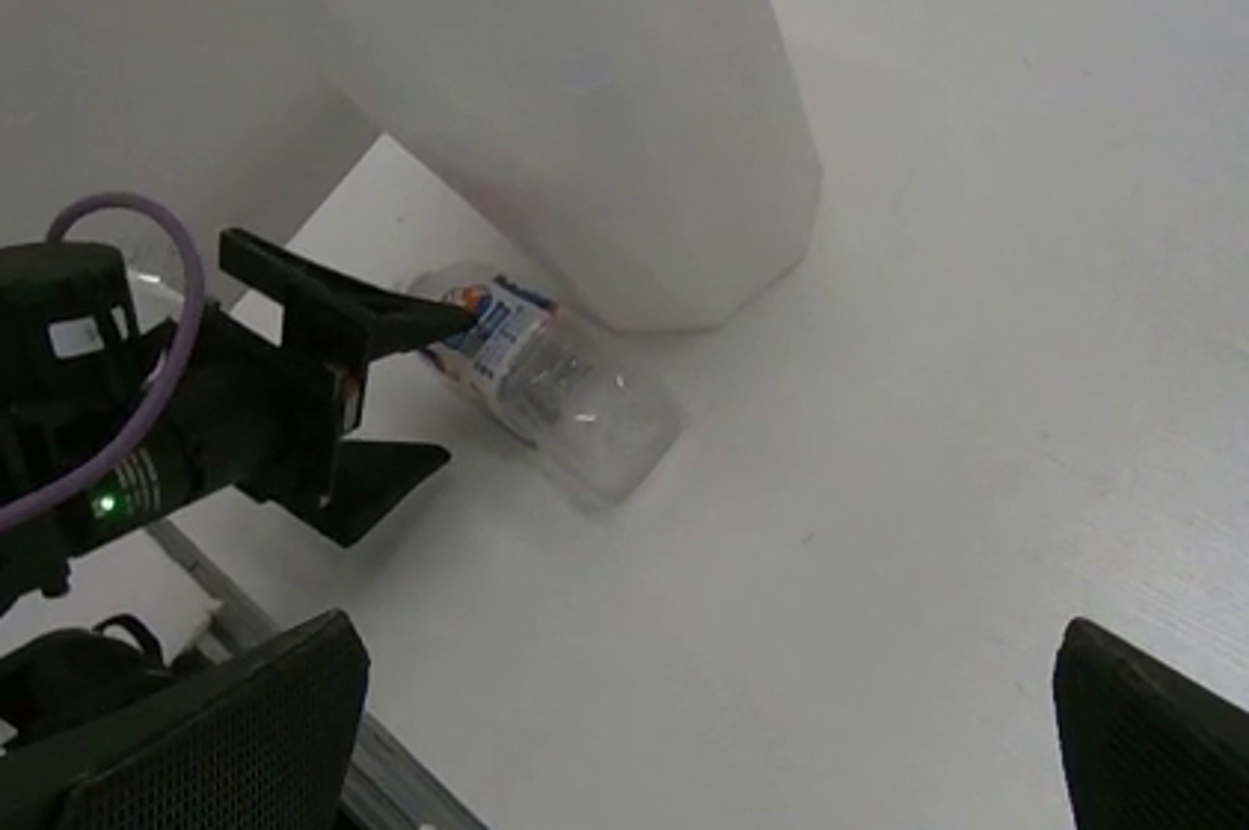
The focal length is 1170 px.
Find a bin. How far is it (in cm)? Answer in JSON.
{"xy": [547, 34], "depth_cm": 43.4}
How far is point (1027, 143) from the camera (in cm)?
61.7
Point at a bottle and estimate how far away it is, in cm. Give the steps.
Pixel: (547, 389)
Opposite edges: (498, 418), (574, 320)
Apparent size = √((574 − 498)² + (418 − 320)²) = 124 px
Real size ≈ 6.4 cm
Distance from the camera = focal length × real size / apparent size = 1170 × 6.4 / 124 = 60.4 cm
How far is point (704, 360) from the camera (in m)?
0.629
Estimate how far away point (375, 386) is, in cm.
70.3
